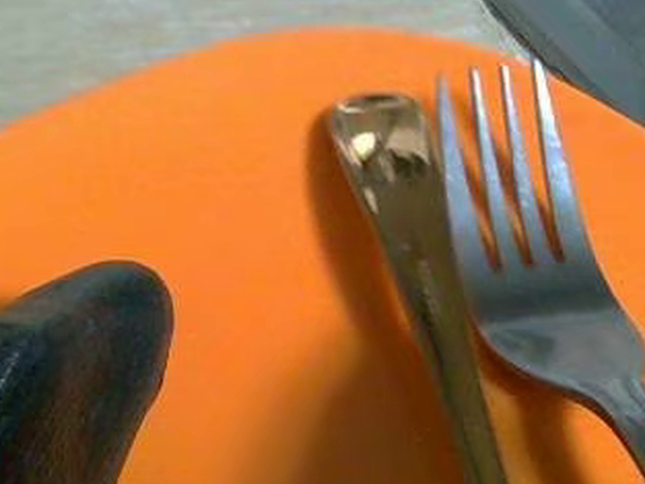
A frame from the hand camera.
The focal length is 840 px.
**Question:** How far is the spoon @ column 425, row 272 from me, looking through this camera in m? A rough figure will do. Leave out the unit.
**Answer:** 0.14

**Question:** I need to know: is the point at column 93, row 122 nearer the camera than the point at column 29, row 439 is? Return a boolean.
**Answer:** False

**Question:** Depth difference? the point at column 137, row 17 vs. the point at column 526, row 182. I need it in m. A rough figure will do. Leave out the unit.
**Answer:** 0.06

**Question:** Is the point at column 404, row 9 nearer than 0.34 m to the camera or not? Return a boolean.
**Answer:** True

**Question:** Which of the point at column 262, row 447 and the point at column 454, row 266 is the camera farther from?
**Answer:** point at column 454, row 266

